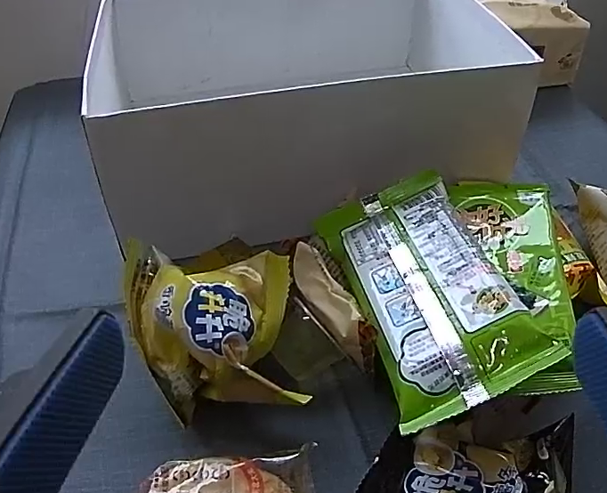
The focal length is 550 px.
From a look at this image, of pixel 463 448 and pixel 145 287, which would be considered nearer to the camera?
pixel 463 448

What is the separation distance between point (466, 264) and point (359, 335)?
0.212 ft

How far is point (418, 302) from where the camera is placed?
0.850 ft

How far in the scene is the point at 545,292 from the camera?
26.7 cm

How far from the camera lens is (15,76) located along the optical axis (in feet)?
1.667

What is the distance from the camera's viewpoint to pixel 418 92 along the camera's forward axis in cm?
31.0

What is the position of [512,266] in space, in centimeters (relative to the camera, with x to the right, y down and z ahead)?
(11.3, 1.3, 28.3)

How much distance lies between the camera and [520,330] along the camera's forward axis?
22.8 centimetres

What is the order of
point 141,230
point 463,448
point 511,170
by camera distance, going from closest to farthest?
point 463,448 → point 141,230 → point 511,170

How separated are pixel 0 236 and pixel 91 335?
33.1 centimetres

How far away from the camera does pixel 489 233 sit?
0.301m

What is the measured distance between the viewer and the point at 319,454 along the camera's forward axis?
276 mm

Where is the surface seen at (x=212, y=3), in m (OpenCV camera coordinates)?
(-0.083, -0.207, 0.435)

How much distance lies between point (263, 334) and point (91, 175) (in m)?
0.228

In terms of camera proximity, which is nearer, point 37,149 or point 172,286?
point 172,286

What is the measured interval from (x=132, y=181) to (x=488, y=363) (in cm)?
21.6

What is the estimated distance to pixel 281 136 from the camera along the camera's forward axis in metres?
0.310

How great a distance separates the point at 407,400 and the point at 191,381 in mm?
107

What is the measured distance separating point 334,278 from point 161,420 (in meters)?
0.125

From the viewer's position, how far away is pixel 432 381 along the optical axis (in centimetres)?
23.3

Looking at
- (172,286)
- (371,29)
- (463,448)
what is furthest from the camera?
(371,29)

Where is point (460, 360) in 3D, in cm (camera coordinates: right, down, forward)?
(6.8, 5.2, 23.2)

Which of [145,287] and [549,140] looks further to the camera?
[549,140]
